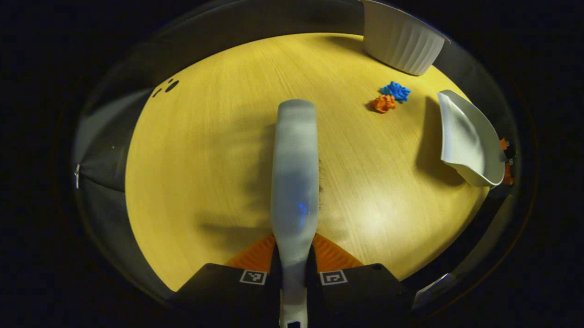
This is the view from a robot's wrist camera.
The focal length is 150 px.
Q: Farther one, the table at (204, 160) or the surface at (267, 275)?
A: The table at (204, 160).
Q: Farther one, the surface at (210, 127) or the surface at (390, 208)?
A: The surface at (210, 127).
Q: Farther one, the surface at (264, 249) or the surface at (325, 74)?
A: The surface at (325, 74).
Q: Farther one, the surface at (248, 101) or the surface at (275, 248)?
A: The surface at (248, 101).
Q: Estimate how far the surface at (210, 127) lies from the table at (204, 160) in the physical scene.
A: Around 6.8 cm.
